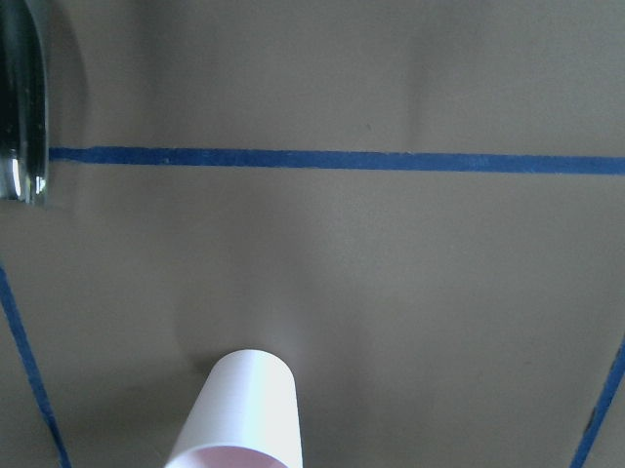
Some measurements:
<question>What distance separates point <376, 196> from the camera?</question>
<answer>About 0.250m</answer>
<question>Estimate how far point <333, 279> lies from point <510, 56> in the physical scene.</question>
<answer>About 0.152m</answer>
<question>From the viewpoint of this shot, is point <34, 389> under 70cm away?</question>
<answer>Yes</answer>
